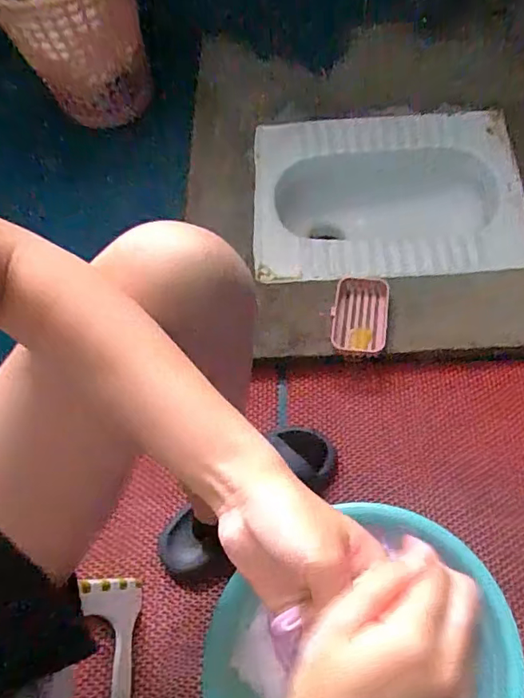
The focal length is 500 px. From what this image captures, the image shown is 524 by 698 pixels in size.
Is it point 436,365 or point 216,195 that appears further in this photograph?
point 216,195

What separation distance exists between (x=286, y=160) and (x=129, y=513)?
738 millimetres

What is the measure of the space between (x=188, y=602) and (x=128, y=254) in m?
0.50

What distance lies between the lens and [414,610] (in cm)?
20.4

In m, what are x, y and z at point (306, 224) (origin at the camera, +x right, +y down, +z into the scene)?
(0.108, -0.265, 1.115)

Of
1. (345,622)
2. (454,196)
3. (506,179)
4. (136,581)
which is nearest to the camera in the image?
(345,622)

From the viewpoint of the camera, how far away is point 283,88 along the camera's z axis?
1003 millimetres

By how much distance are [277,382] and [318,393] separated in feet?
0.23

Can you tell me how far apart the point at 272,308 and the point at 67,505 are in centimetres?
48.4

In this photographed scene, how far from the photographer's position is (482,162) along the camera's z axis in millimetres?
956

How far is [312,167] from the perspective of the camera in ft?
3.46

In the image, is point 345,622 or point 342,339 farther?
point 342,339

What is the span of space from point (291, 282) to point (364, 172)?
0.33 metres

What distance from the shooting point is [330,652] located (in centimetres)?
20.8

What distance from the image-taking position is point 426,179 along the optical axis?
1001 mm

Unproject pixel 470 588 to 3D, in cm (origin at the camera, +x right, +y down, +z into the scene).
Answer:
(10.3, 11.8, 22.1)

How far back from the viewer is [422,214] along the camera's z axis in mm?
1023

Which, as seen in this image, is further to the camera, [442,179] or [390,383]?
[442,179]

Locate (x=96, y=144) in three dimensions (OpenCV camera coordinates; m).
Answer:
(-0.285, -0.362, 1.018)

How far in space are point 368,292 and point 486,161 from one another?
1.303ft

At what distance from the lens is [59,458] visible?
1.448 feet

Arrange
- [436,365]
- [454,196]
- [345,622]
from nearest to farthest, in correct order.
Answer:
[345,622] → [436,365] → [454,196]

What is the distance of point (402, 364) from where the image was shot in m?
0.79
